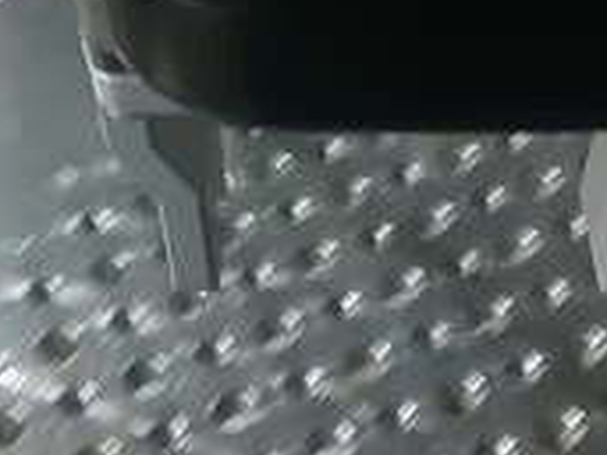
The distance from the camera to the surface at x=399, y=357 is 22.0 centimeters.
Subtracting the depth of the surface at x=367, y=407 from that of the surface at x=342, y=197 gives 3.3 centimeters.
Relative to the camera, the surface at x=562, y=446 sits at a depth of 20.8 centimeters.
Measured in 3D, the distance from the surface at x=399, y=357 to the surface at x=562, y=446 is 3.6 centimeters.
